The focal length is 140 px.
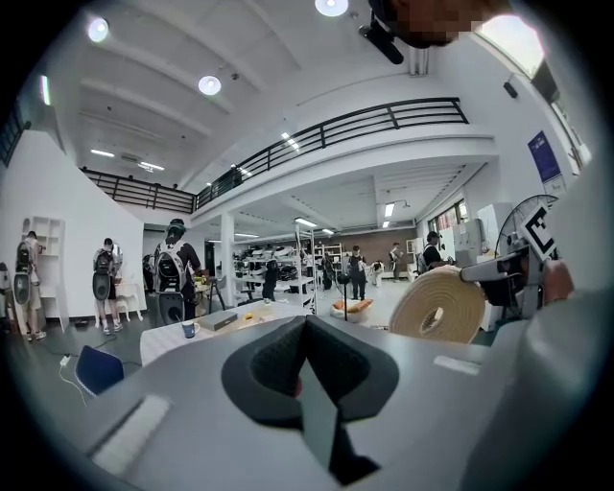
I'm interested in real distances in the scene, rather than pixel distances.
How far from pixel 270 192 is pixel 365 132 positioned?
199.8cm

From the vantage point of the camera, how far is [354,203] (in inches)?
158.11

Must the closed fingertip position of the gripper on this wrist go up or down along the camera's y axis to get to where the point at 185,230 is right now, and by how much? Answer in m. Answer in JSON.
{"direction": "up", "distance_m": 0.223}

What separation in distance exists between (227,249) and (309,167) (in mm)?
2589

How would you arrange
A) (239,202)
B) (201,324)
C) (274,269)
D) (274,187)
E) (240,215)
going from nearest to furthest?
1. (201,324)
2. (274,269)
3. (274,187)
4. (239,202)
5. (240,215)

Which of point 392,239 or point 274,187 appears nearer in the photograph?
point 274,187

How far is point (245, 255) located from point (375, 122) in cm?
366.6

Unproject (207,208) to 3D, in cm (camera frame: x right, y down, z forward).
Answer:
(-283.9, -103.8, 365.3)

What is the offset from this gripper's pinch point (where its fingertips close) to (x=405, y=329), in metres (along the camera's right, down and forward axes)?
(0.189, 0.116, 0.120)

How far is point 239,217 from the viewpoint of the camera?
4284 mm

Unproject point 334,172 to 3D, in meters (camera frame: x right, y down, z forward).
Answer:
(0.422, -1.086, 2.017)

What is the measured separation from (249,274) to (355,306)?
241.7 cm

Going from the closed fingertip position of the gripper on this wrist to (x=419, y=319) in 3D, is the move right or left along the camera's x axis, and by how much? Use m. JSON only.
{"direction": "right", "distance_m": 0.209}

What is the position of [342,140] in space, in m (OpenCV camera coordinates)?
(0.620, -1.802, 2.153)

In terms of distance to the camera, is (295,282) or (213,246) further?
(213,246)

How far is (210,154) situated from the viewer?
434.5 centimetres

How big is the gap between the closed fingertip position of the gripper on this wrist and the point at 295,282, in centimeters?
241.3

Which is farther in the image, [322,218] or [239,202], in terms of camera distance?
[322,218]

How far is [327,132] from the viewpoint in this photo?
2.323 meters

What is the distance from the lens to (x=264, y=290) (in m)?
2.339

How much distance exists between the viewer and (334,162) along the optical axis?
6.607ft

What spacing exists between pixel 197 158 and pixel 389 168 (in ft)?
23.434

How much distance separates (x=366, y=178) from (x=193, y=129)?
20.937 ft

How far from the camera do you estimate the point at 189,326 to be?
638mm

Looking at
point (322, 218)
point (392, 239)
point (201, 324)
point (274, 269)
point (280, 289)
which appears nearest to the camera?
point (201, 324)

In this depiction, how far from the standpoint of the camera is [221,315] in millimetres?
922

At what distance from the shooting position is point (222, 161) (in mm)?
4835
